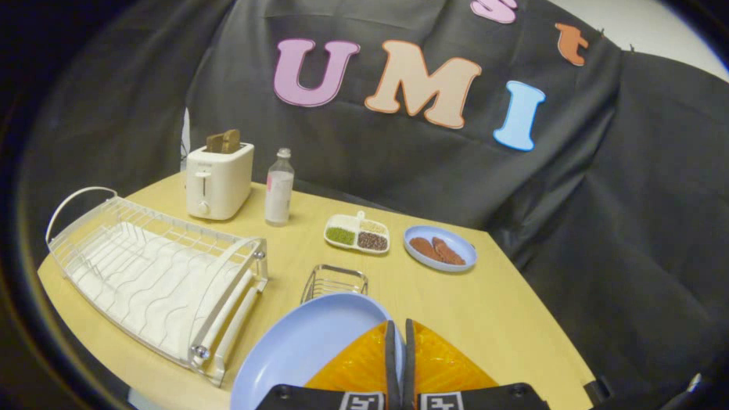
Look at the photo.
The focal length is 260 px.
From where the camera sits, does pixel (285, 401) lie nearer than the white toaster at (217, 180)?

yes

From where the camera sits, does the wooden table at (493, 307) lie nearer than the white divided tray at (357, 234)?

yes

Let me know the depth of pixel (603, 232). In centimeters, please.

Approximately 64.4 centimeters.

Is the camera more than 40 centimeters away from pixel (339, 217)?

yes

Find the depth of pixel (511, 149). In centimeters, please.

79.9 centimeters from the camera.

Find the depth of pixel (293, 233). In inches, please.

Around 23.2 inches.

